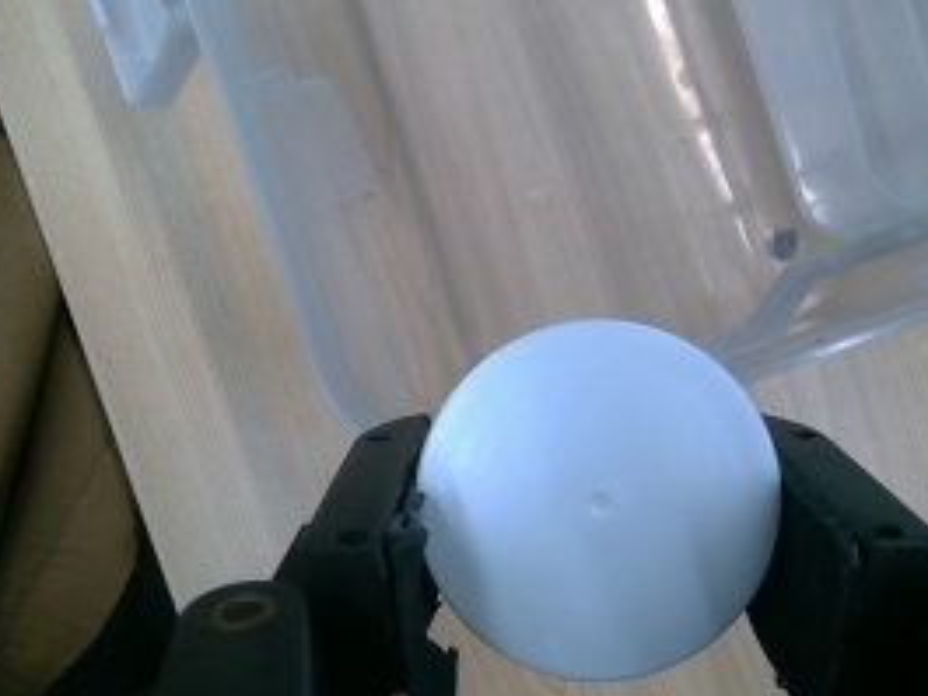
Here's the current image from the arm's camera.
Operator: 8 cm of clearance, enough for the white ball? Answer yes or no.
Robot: Yes
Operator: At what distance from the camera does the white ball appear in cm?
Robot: 7.2 cm
